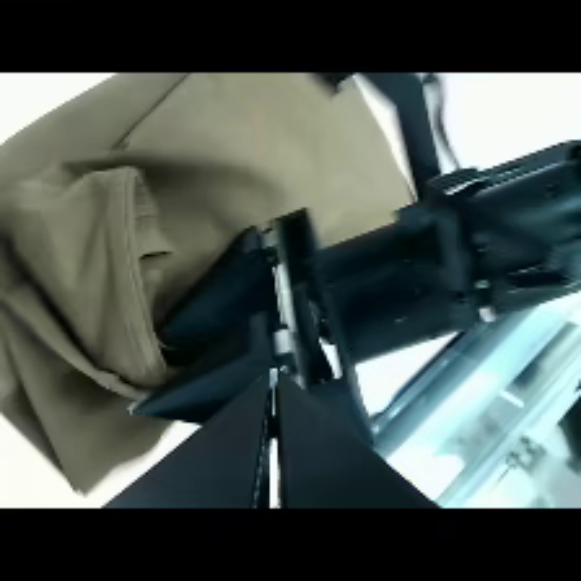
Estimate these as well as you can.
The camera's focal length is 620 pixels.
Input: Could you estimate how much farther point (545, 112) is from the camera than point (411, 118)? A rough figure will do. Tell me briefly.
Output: Roughly 8 cm farther from the camera.
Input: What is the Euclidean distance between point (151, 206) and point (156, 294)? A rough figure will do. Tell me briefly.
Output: About 5 cm apart.
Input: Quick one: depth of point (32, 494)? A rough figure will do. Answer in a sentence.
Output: The depth is 38 cm.
